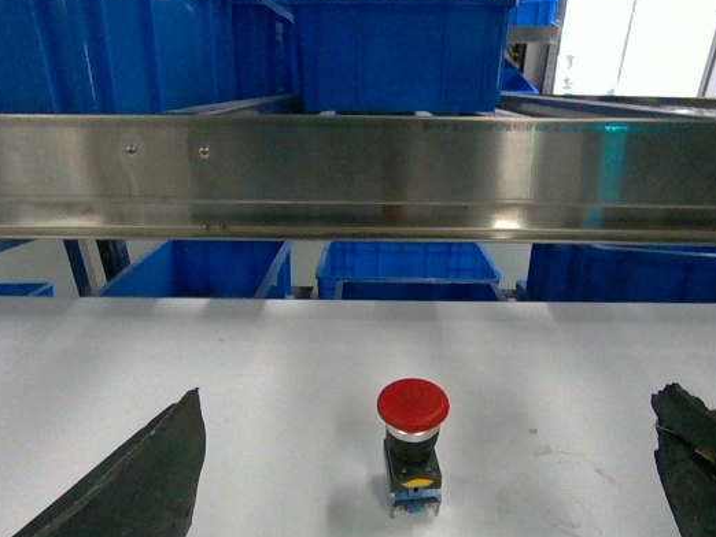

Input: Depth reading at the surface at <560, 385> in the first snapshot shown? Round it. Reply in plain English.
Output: Its depth is about 41 centimeters.
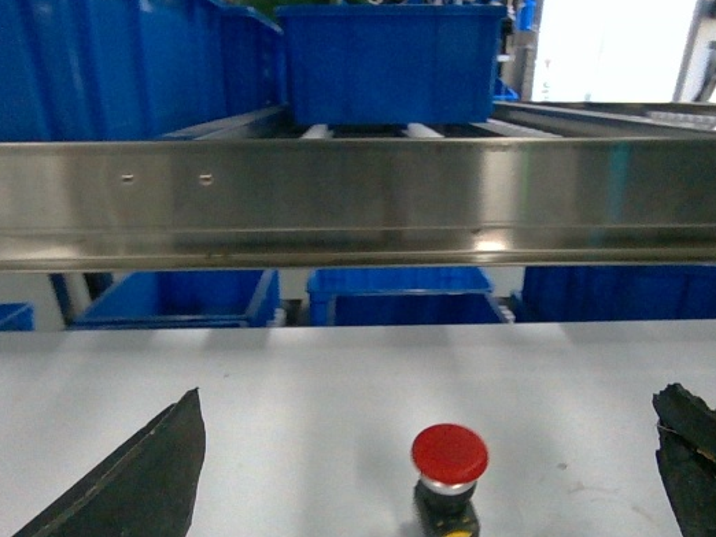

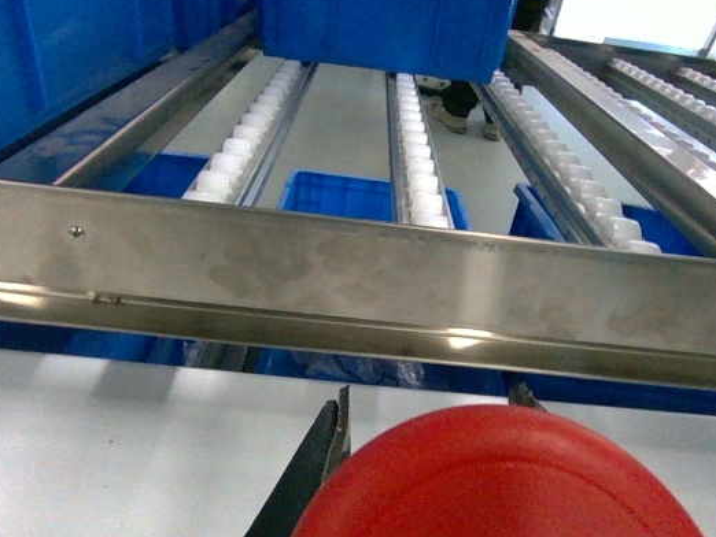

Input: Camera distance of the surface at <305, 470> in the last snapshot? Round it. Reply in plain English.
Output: 8 centimeters, roughly.
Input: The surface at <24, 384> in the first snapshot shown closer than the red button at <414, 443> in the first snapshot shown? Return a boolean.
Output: False
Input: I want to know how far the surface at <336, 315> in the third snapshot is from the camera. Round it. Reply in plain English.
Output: Somewhere near 33 centimeters.
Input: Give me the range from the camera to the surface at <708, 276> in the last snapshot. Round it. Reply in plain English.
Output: Looks like 31 centimeters.
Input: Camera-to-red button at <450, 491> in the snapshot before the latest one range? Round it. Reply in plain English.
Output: Depth: 26 centimeters.
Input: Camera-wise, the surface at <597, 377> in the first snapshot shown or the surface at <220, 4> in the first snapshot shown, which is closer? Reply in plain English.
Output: Going with the surface at <597, 377> in the first snapshot shown.
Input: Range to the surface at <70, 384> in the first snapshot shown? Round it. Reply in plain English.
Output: 42 centimeters, roughly.
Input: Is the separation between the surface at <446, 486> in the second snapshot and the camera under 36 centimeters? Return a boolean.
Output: True
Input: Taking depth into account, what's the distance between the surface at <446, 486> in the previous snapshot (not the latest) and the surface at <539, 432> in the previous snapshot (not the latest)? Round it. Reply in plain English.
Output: Straight line: 15 centimeters.
